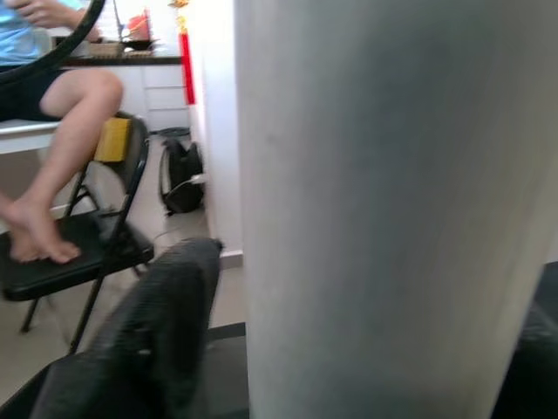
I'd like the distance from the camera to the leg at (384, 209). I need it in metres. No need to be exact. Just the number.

0.05

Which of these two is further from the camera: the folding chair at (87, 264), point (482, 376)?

folding chair at (87, 264)

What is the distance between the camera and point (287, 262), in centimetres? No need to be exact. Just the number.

6

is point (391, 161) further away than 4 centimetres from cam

yep

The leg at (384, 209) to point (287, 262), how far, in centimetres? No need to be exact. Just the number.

2

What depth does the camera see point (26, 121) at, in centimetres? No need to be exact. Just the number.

93

